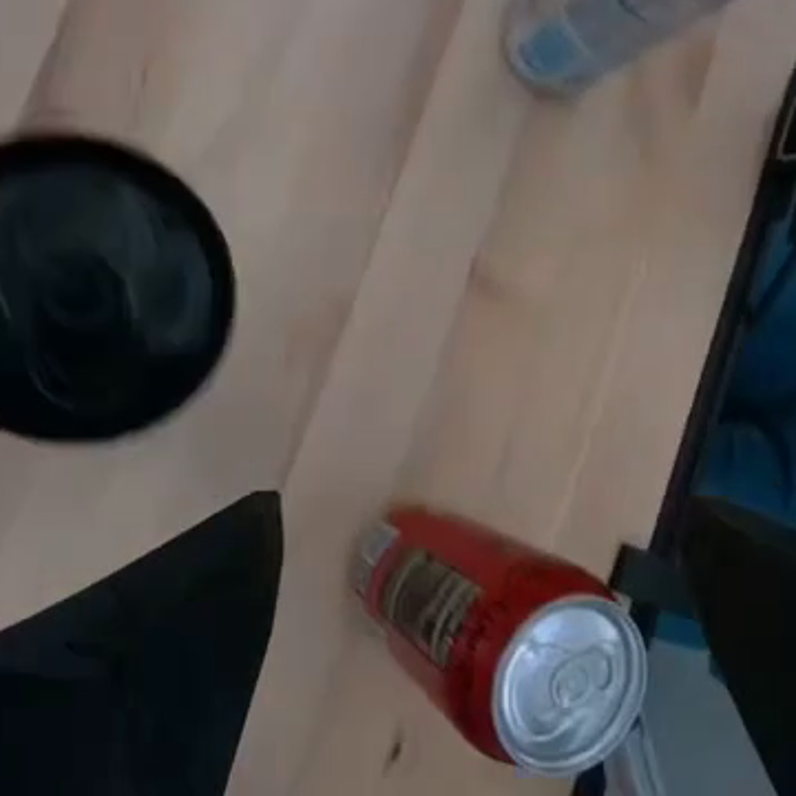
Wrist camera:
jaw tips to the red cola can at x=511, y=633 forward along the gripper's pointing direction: 3 inches.
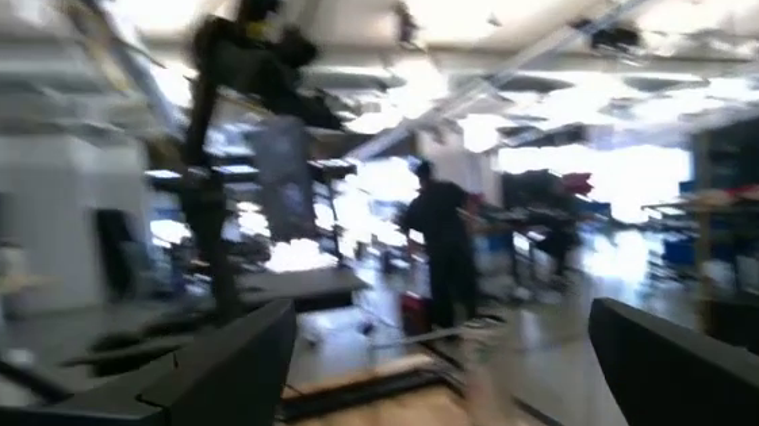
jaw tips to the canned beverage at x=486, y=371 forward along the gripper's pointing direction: 13 inches.
